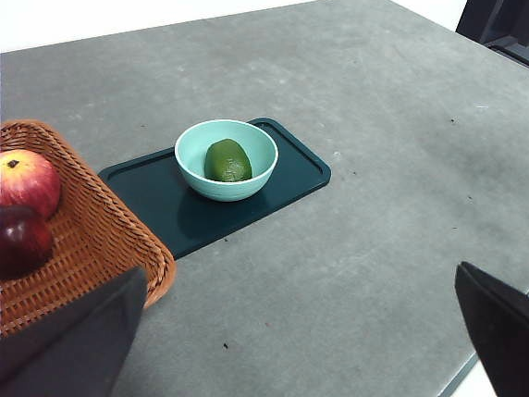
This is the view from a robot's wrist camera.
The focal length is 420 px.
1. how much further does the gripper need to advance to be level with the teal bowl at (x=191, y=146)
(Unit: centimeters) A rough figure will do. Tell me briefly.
Around 40 centimetres forward.
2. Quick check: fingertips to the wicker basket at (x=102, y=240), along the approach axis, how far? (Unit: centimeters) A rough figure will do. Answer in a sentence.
The wicker basket is 26 centimetres ahead.
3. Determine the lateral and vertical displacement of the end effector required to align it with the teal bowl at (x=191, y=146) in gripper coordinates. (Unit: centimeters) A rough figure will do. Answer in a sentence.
Aligning the claw with the teal bowl at (x=191, y=146) in the gripper's frame takes 14 centimetres left and 8 centimetres down.
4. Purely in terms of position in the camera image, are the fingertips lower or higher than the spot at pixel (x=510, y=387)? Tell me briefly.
The fingertips are higher in the camera image.
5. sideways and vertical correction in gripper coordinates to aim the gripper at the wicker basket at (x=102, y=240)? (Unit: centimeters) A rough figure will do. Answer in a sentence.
It's 20 centimetres left and 14 centimetres down in the gripper's frame.
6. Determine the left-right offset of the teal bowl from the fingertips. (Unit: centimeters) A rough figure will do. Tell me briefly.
Around 14 centimetres left.
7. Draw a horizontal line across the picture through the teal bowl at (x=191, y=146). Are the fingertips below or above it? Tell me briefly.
In the picture, the fingertips are below the teal bowl at (x=191, y=146).
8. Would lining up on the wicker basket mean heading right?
No.
